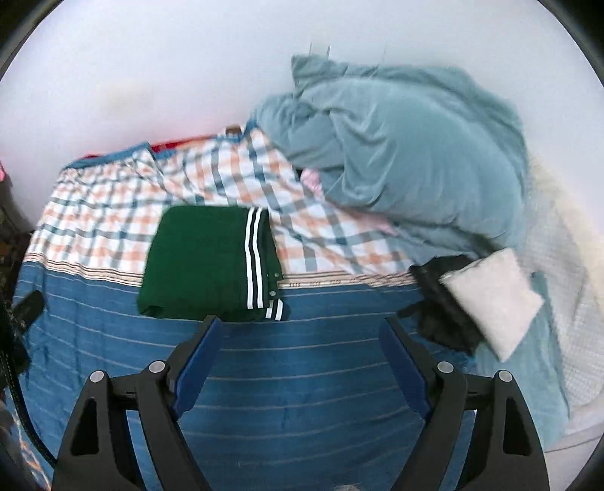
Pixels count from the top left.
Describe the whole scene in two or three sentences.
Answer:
A gripper with two dark fingers is held over a bed covered with a striped and checked sheet. A folded garment lies on the sheet, with a rumpled heap of bedding to its right and small dark and pale cloths near that heap. A plain, light-coloured wall is behind the bed.
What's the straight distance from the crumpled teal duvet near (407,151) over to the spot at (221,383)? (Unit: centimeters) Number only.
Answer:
82.2
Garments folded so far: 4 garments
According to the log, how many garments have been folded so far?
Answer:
4 garments
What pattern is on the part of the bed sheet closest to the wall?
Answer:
It has a checked pattern in orange, blue and white.
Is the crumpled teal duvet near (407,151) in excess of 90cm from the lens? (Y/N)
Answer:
N
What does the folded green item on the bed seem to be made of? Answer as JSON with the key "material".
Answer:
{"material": "fabric"}
